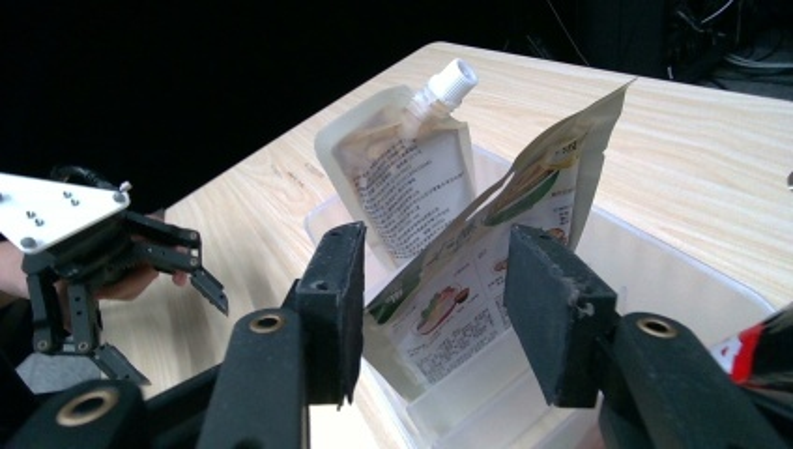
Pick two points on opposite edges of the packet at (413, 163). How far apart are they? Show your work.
Real size ≈ 8.7 cm
Edge pixels: (346, 204), (468, 131)
Size in the image = √((468 - 346)² + (204 - 131)²) = 142 px
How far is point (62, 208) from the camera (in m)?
0.25
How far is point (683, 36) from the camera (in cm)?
140.4
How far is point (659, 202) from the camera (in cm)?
31.0
